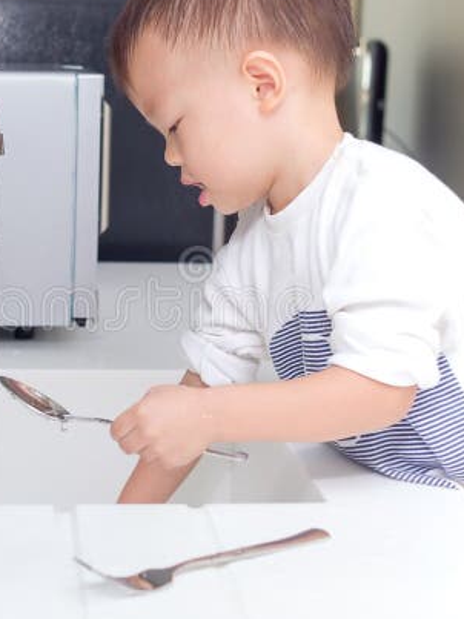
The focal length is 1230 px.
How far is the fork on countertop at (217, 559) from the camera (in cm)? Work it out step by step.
Edge pixels: (81, 567), (330, 536)
Real size ~ 14.6 cm
Apparent size = sqrt((330 - 81)**2 + (567 - 536)**2) = 251 px
Depth = focal length * real size / apparent size = 1230 * 14.6 / 251 = 71.5 cm
